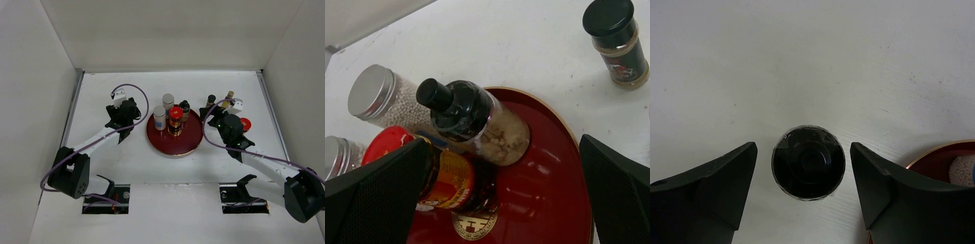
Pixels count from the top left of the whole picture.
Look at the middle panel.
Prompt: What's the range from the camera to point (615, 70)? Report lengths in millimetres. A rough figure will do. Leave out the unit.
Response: 261

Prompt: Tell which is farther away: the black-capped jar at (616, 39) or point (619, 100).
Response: point (619, 100)

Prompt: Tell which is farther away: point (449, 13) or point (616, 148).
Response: point (449, 13)

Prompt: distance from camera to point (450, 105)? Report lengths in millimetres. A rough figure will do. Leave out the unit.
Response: 254

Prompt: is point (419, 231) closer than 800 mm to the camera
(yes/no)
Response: yes

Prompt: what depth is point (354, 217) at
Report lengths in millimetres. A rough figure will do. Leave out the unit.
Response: 87

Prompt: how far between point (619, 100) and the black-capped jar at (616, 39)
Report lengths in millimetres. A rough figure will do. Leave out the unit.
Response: 91

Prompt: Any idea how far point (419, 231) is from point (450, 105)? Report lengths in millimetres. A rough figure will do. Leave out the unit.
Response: 212

